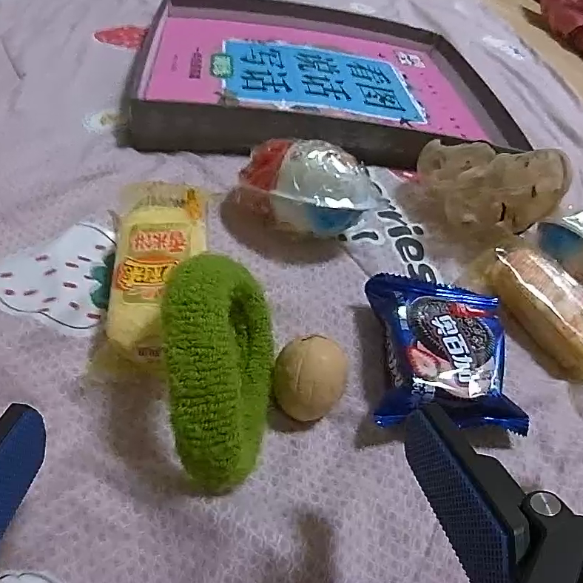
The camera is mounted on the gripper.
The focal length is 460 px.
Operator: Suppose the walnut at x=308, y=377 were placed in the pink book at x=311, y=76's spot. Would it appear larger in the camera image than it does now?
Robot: no
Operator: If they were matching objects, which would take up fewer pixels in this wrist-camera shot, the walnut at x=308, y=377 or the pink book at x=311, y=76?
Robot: the pink book
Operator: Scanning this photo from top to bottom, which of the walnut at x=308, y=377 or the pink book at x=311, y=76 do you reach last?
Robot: the walnut
